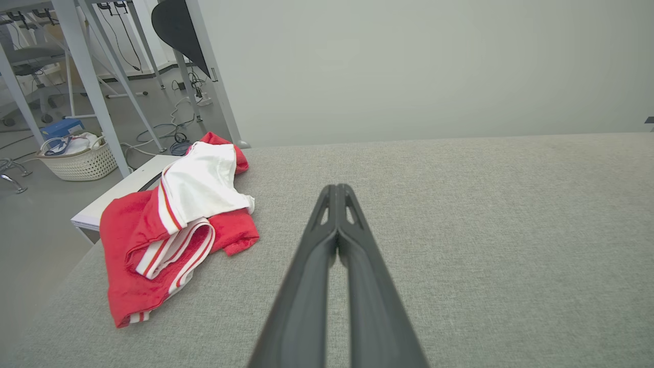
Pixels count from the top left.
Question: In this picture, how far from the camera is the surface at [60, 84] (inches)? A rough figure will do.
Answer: The surface at [60, 84] sits about 78 inches away.

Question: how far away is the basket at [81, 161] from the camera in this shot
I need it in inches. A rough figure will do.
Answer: It's about 41 inches away.

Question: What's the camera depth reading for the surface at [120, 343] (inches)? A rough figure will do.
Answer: I'd say 8 inches.

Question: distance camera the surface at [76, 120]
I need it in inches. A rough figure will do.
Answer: It's roughly 48 inches from the lens.

